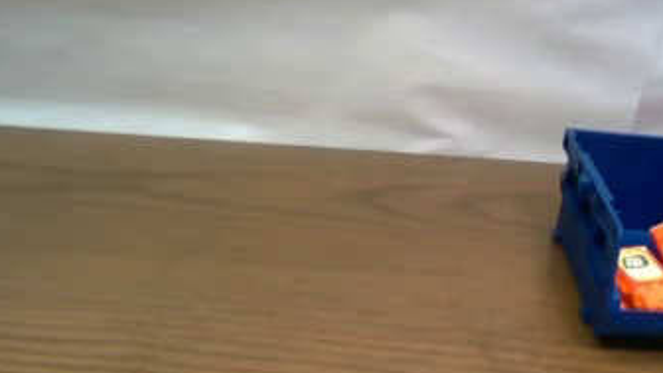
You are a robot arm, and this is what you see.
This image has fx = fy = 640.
[INFO] depth of point (x=476, y=152): 24 in
[INFO] sensor-to-point (x=454, y=12) distance: 22 in
[INFO] closer: point (x=610, y=206) or point (x=60, y=117): point (x=610, y=206)
[INFO] est. distance point (x=454, y=12) to point (x=482, y=356): 13 in
[INFO] camera-to-point (x=466, y=12) distance: 22 in
[INFO] estimated depth of point (x=612, y=239): 14 in
